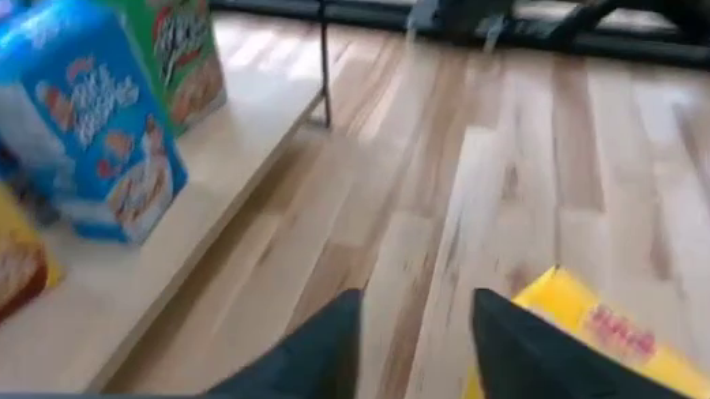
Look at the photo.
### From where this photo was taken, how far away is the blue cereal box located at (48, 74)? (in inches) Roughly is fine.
The depth is 8 in.

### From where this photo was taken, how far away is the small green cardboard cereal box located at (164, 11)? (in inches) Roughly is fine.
The depth is 12 in.

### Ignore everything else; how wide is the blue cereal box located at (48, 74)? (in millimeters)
Close to 87 mm.

